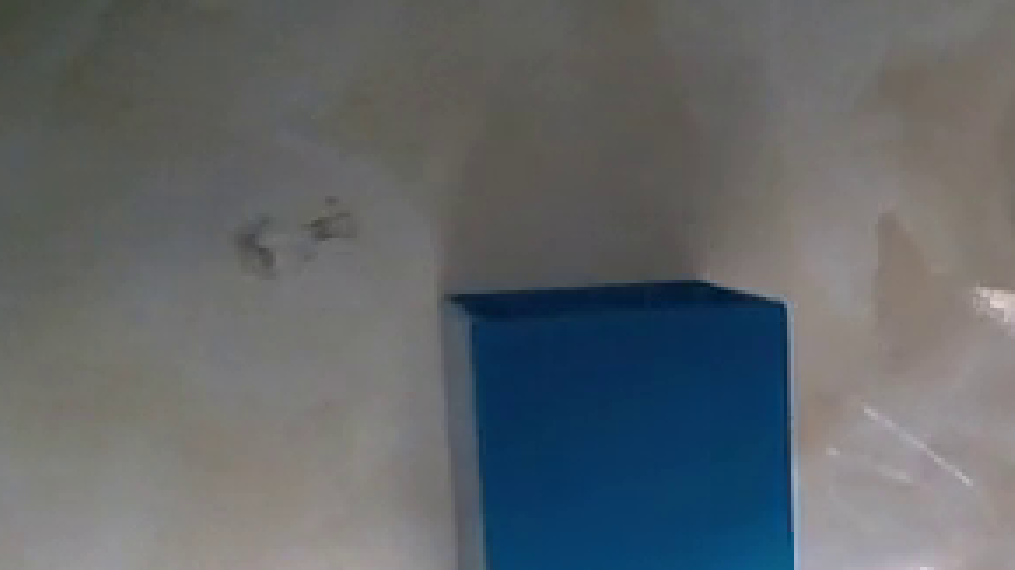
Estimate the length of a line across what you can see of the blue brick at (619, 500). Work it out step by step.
True size: about 3.2 cm
Endpoints: (478, 506), (793, 493)
Size in pixels = sqrt((793 - 478)^2 + (506 - 493)^2) = 315 px
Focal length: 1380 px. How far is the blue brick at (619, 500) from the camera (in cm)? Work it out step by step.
Depth = focal length * true size / size in pixels = 1380 * 3.2 / 315 = 14.0 cm
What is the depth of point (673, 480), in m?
0.138
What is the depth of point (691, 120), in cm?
16.3
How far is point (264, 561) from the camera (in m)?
0.159
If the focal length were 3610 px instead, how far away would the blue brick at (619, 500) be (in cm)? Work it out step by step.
Depth = focal length * true size / size in pixels = 3610 * 3.2 / 315 = 36.7 cm
